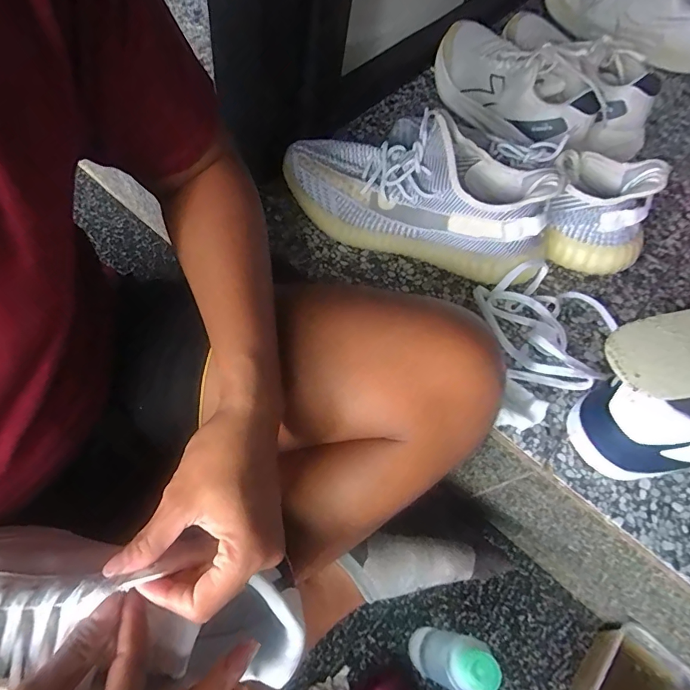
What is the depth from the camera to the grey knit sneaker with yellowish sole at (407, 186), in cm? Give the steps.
Opposite edges: (285, 154), (546, 227)
Actual size across the line of sight ≈ 28.8 cm
Size in the image = sqrt((546 - 285)^2 + (227 - 154)^2) = 271 px
Focal length ≈ 450 px
Depth = focal length * actual size / size in the image = 450 * 28.8 / 271 = 47.8 cm
